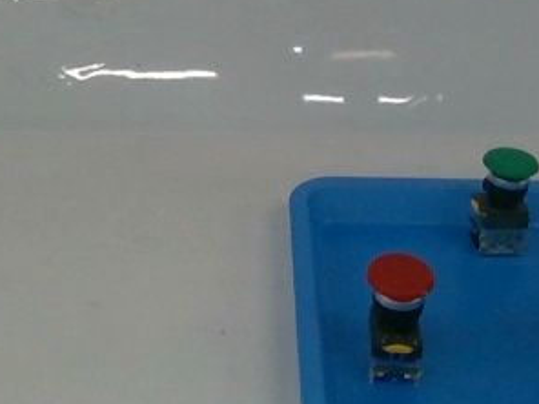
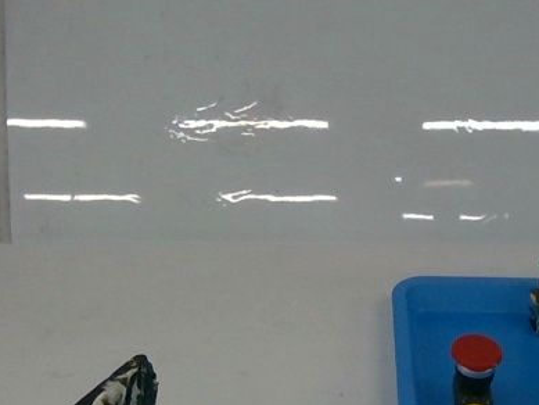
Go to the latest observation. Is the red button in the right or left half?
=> right
